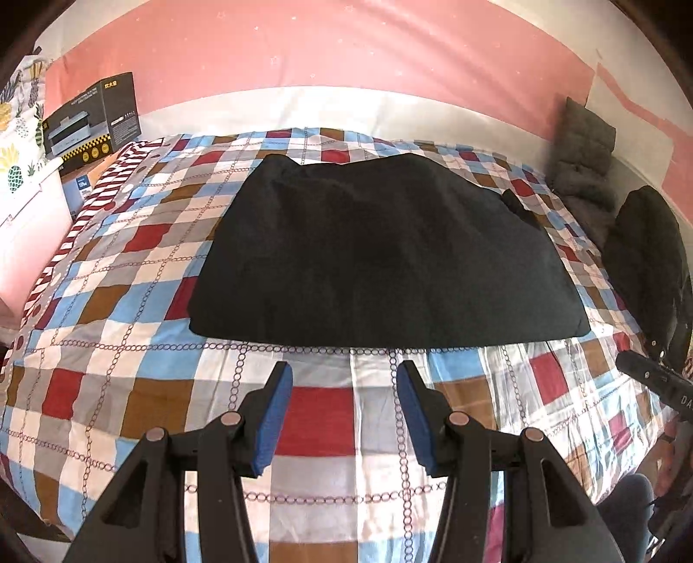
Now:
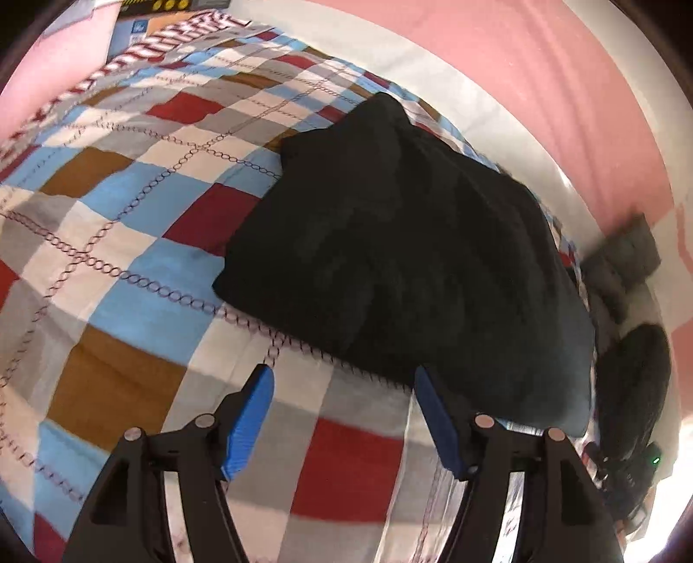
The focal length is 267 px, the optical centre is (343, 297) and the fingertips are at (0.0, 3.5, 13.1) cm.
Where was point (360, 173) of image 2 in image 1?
[246, 237]
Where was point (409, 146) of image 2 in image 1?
[286, 191]
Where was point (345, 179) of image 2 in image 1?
[237, 245]
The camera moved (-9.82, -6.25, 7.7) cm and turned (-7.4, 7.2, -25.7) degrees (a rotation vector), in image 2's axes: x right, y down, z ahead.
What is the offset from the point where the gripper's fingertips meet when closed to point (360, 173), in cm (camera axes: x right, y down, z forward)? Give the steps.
Same point in image 1: (246, 237)
Lens distortion: small
Corrected for the turn = (246, 237) rotated by (7.4, -7.2, 25.7) degrees = (249, 148)
Disparity in x = 249 - 360 = -111 px
Pixels from centre = 249 - 343 = -94 px
Depth = (focal length · move right - pixels from centre · move ahead) / disparity = (267 · (-9.82) - (-94) · 7.7) / (-111) = (-2621.94 - (-723.8)) / (-111) = -1898.14 / (-111) = 17.1 cm
Right of the camera ≈ 1.2 cm
Down from the camera ≈ -8.6 cm
From the fingertips = (right, down, depth) - fingertips = (1.2, -8.6, 17.1) - (0.0, 3.5, 13.1) = (1.2, -12.1, 4.0) cm
Between the fingers? no
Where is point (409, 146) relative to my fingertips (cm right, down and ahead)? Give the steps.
Same point in image 1: (286, 191)
Lens distortion: too large to triangulate
Depth by eye ≈ 20.8 cm
Right of the camera ≈ 6.0 cm
Down from the camera ≈ -13.7 cm
From the fingertips = (right, down, depth) - fingertips = (6.0, -13.7, 20.8) - (0.0, 3.5, 13.1) = (6.0, -17.2, 7.7) cm
Between the fingers? no
